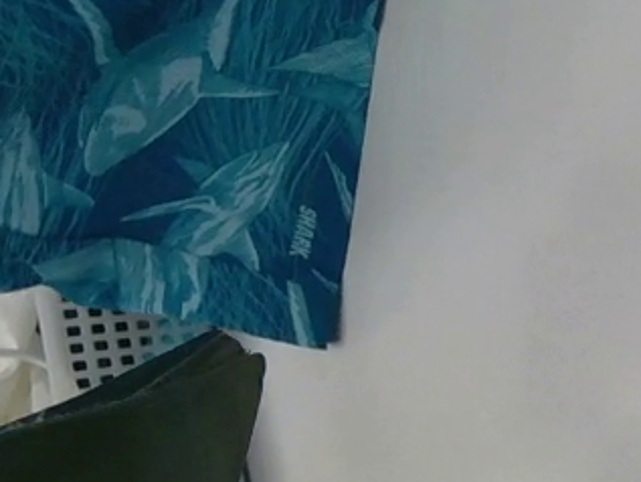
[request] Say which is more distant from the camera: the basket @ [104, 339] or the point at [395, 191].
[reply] It would be the basket @ [104, 339].
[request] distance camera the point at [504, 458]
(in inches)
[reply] Roughly 11.5 inches from the viewpoint.
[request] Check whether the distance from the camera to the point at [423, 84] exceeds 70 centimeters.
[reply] no
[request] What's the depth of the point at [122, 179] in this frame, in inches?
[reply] Estimated at 14.7 inches.
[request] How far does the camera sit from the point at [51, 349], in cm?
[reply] The point at [51, 349] sits about 53.6 centimeters away.
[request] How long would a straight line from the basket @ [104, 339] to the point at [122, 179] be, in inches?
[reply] Roughly 8.2 inches.
